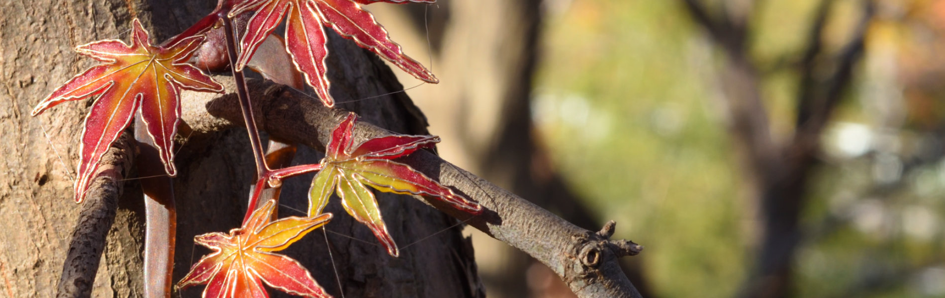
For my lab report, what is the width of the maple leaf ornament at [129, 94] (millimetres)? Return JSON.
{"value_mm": 63}

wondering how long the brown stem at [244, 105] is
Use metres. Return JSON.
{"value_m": 0.063}

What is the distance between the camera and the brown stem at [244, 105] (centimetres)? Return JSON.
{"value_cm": 29.3}

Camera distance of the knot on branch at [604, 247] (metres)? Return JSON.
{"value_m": 0.294}

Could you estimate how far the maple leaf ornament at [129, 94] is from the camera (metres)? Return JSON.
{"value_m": 0.303}

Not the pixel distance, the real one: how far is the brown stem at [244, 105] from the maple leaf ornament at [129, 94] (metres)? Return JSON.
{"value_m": 0.042}

